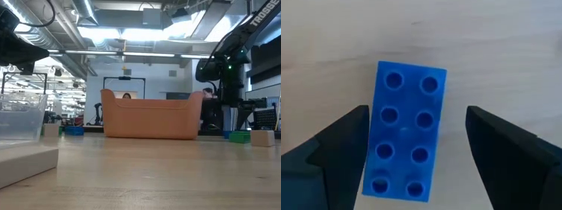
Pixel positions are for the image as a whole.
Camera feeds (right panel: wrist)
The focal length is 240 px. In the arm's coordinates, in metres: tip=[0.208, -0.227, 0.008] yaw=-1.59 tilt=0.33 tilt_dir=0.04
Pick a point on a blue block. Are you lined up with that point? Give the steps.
Blue block: at (407, 131)
Spot straight below the gripper: (421, 115)
Offset right in the image ≈ -0.007 m
Offset up in the image ≈ -0.006 m
Image right, in the arm's axes = (cos(yaw), sin(yaw)) = (cos(-1.59), sin(-1.59)) = (-0.019, -1.000)
Image up, in the arm's axes = (-sin(yaw), cos(yaw)) = (1.000, -0.019)
Move = offset right * image right + offset up * image up = -0.007 * (-0.019, -1.000) + (-0.006) * (1.000, -0.019) = (-0.006, 0.007) m
Target = tip + move = (0.208, -0.227) + (-0.006, 0.007) = (0.202, -0.220) m
Length of the move = sqrt((-0.006)^2 + 0.007^2) = 0.009 m
Lined up (within 0.02 m)? 0.009 < 0.02, so yes
